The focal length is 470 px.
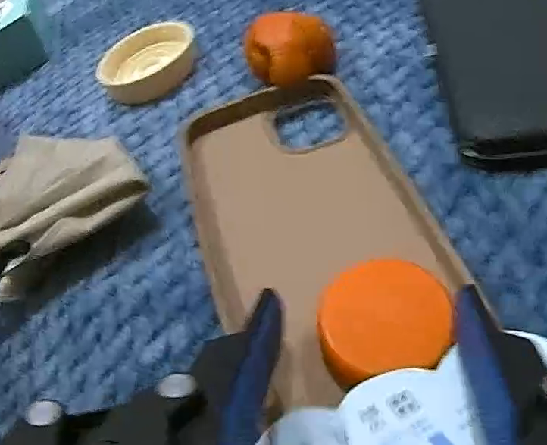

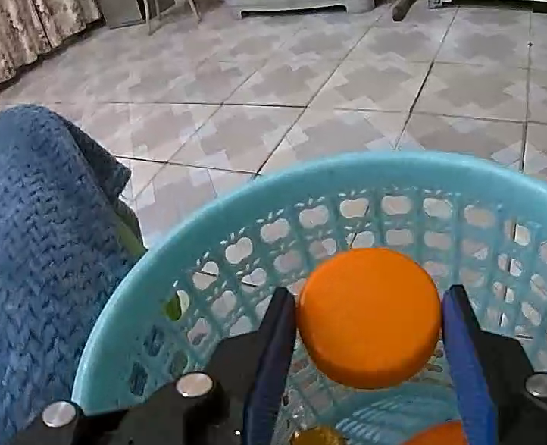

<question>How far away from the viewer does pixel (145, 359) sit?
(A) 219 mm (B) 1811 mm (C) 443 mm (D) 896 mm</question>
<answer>(A) 219 mm</answer>
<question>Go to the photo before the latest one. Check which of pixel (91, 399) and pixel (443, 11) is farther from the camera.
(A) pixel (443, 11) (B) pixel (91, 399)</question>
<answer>(A) pixel (443, 11)</answer>
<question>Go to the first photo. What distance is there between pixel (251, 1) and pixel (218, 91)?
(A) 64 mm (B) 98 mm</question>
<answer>(B) 98 mm</answer>
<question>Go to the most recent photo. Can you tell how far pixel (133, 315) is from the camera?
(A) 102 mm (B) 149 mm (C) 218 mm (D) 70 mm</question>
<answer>(C) 218 mm</answer>
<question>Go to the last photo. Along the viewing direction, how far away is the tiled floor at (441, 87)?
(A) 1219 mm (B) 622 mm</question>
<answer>(A) 1219 mm</answer>
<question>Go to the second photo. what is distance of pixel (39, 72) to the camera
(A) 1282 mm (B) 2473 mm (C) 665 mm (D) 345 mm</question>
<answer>(B) 2473 mm</answer>
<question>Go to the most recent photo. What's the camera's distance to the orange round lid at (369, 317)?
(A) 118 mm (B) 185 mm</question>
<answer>(A) 118 mm</answer>
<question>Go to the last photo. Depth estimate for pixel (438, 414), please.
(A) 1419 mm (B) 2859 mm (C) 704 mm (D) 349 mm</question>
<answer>(D) 349 mm</answer>
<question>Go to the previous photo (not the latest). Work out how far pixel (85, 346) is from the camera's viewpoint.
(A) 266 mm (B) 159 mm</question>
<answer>(B) 159 mm</answer>
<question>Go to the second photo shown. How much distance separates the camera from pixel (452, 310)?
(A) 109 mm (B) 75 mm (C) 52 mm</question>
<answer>(A) 109 mm</answer>
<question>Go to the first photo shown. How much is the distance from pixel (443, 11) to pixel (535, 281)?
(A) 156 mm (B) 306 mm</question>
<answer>(A) 156 mm</answer>
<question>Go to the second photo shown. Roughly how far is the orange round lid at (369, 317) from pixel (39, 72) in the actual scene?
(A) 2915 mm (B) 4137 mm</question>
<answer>(A) 2915 mm</answer>
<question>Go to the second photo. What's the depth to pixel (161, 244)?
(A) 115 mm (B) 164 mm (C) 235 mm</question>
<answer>(C) 235 mm</answer>
